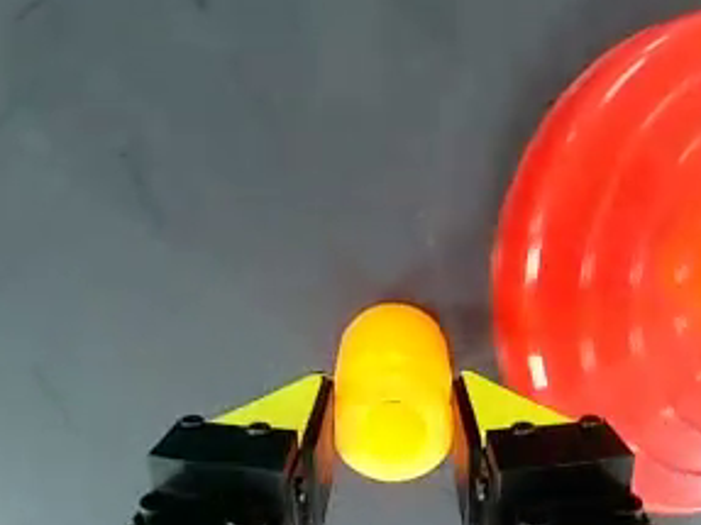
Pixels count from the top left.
- the spot at pixel column 89, row 1 depth estimate: 15.2 cm.
- depth to the spot at pixel column 133, row 28: 15.1 cm.
- nearer the camera, the spot at pixel column 135, row 438 or the spot at pixel column 355, row 164: The spot at pixel column 355, row 164.
- the spot at pixel column 306, row 8 depth estimate: 14.3 cm.
- the spot at pixel column 426, row 260 distance from viewpoint: 15.0 cm.
